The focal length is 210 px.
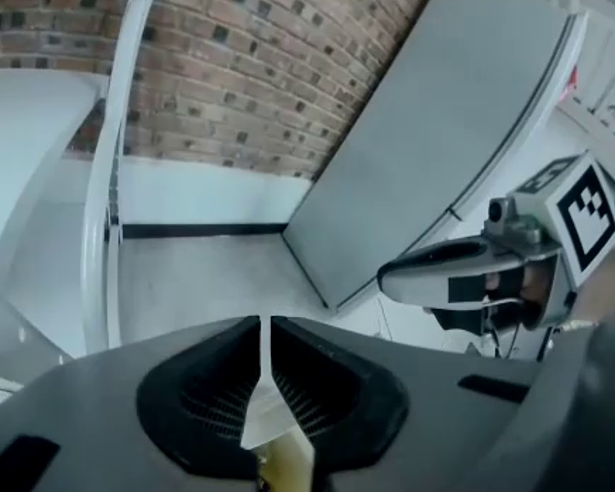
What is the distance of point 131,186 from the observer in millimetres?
548

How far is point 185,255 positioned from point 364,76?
1058mm

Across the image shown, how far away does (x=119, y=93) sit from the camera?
8.11 inches

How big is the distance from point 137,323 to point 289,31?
1041 millimetres

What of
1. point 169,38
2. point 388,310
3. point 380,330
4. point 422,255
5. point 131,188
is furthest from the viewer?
point 388,310

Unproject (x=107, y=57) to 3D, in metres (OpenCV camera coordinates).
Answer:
(-0.470, -0.457, 0.247)

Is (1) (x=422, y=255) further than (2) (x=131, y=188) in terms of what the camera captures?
No

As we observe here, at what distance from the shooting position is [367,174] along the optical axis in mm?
801

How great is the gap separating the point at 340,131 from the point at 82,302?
3.425ft

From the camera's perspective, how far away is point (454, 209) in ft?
2.018

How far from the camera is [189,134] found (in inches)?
21.92

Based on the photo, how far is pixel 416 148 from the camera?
65.6 centimetres

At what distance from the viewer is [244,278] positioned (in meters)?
0.891

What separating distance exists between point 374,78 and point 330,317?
109.4 cm

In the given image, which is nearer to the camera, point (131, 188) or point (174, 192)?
point (131, 188)

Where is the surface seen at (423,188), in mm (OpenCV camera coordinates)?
(392, -181, 669)

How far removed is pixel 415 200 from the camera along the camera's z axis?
697 mm

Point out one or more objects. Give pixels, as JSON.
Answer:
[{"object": "bin", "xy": [285, 484]}]
